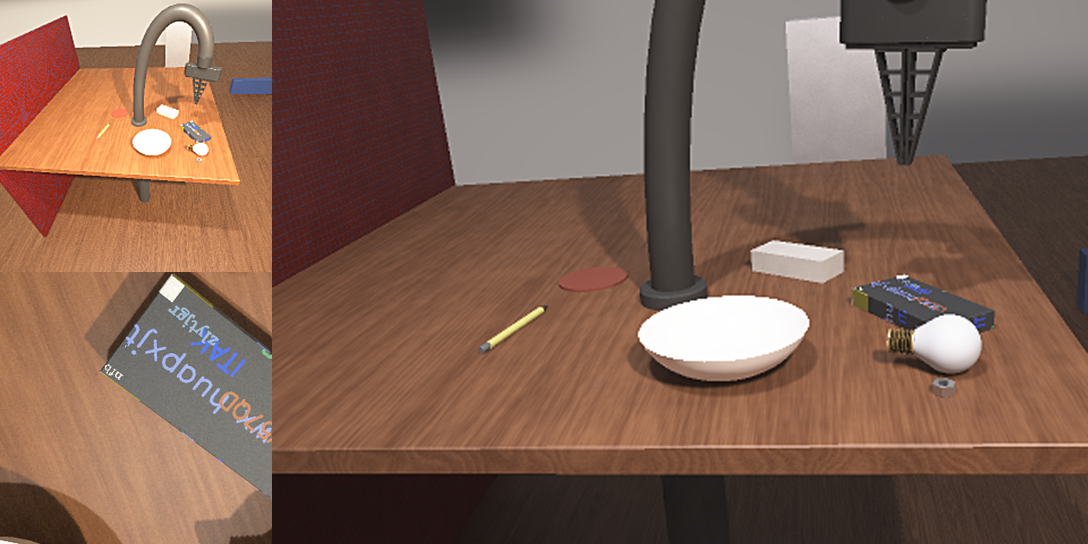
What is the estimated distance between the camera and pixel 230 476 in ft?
1.040

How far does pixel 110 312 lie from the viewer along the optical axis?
11.53 inches

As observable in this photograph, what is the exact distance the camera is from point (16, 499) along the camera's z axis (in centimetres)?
35.0

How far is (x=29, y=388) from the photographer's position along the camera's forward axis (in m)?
0.319

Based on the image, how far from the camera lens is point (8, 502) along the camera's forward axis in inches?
13.84

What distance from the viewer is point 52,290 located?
11.60 inches
